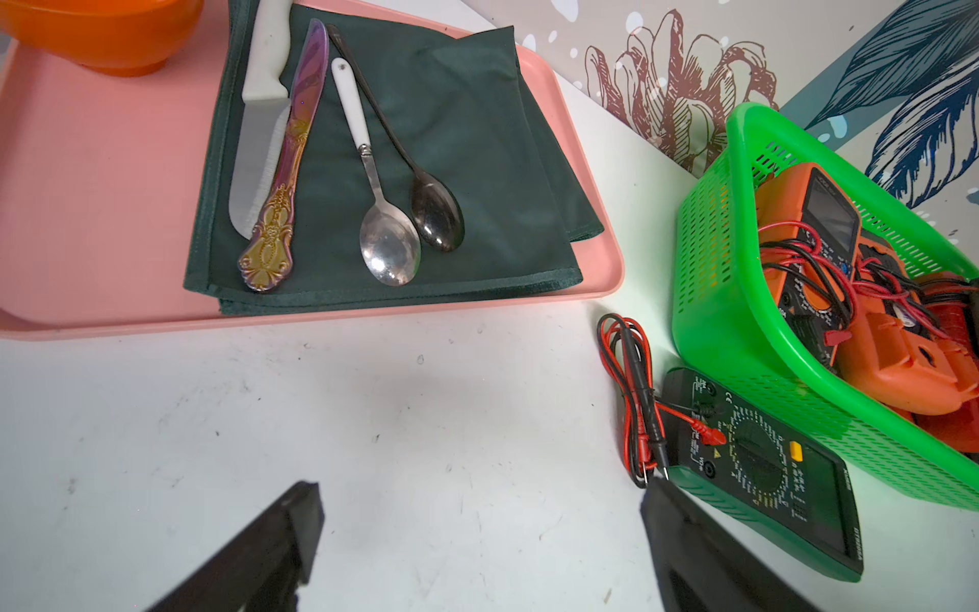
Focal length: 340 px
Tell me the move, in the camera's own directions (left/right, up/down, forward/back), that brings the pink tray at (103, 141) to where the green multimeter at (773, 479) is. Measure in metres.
0.417 right, 0.202 down and 0.052 forward

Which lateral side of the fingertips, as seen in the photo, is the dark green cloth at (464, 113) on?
left

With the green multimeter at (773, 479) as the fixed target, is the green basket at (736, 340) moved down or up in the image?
down

